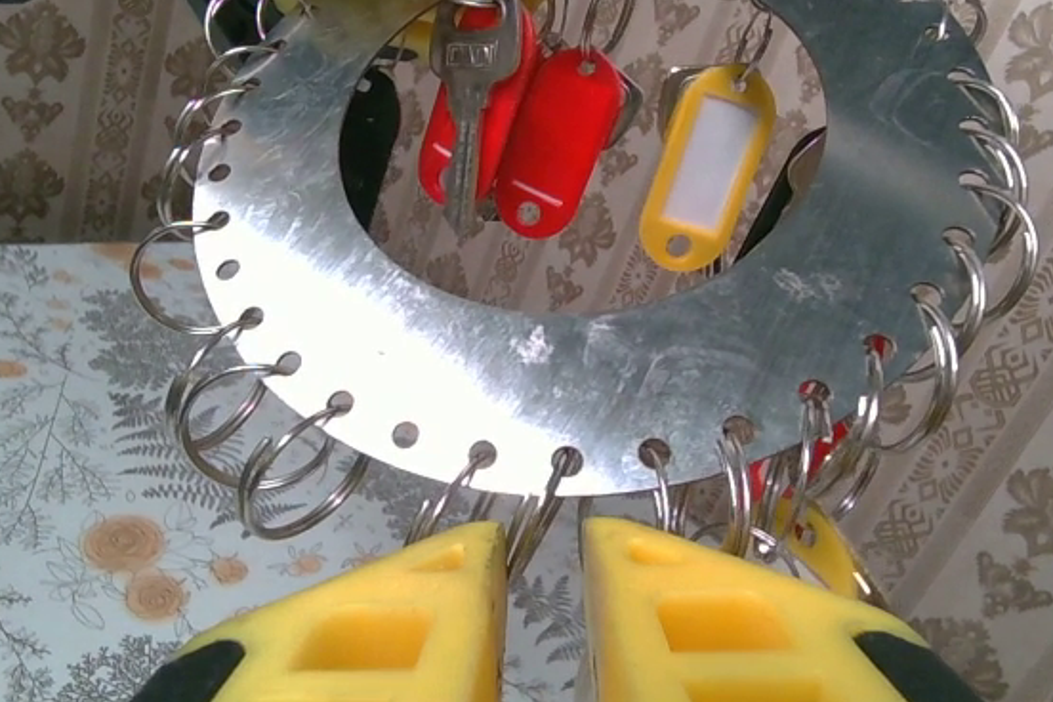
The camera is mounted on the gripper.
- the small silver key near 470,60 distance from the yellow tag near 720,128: 6cm
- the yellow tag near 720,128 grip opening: 2cm
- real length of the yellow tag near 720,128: 5cm
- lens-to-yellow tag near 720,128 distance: 16cm
